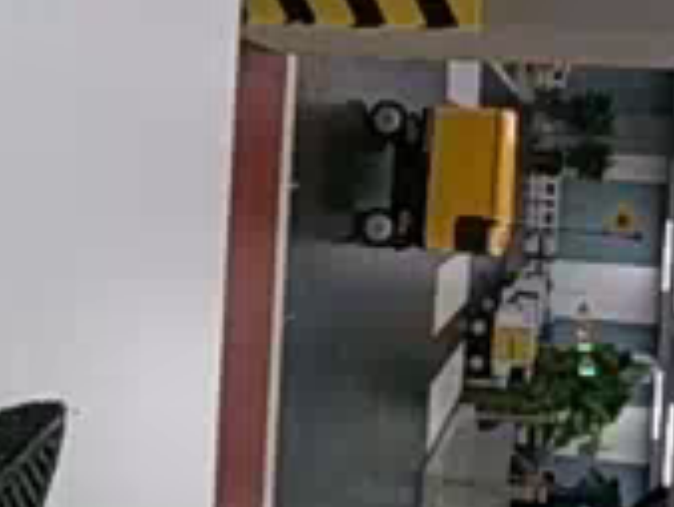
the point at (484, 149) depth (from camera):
418.3 centimetres
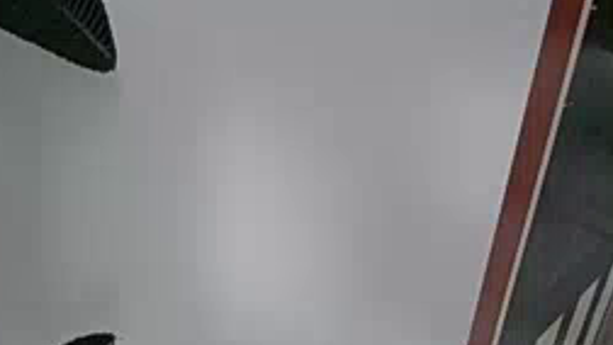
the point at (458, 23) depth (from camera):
39.4 centimetres
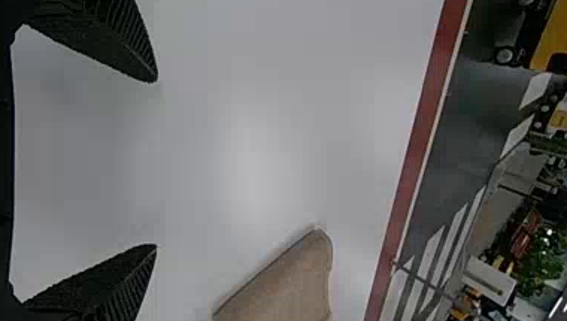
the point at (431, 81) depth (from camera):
253.2 centimetres
